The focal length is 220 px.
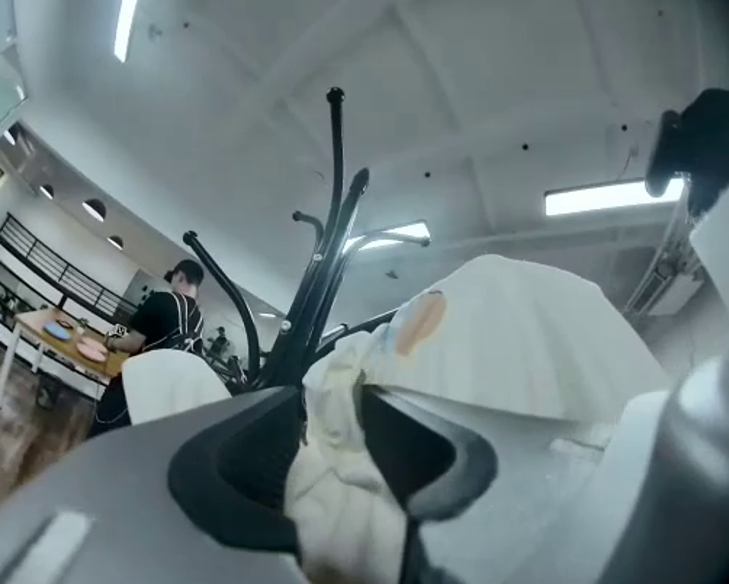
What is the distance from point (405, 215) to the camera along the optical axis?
294.3 centimetres

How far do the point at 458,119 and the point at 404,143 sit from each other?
61.4 cm

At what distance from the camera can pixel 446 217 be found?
2814mm

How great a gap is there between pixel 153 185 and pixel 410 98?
10.024ft

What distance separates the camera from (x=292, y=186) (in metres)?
2.82

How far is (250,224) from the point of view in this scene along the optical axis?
2.89 metres

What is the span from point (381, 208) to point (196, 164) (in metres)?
2.64

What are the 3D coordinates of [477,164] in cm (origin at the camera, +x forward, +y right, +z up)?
(211.8, 128.8, 137.9)

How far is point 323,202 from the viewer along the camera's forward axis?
2.98 m

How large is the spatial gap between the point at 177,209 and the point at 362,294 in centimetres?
370.9

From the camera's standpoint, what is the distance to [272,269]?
3.25m

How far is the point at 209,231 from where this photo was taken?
2379mm

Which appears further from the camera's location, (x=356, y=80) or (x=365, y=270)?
(x=365, y=270)

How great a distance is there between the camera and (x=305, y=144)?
7.403 feet

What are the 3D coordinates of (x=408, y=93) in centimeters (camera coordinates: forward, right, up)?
(165.2, 49.5, 189.0)

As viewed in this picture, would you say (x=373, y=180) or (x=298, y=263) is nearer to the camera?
(x=373, y=180)

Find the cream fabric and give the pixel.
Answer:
[339, 485]

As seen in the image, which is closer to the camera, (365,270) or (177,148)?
(177,148)
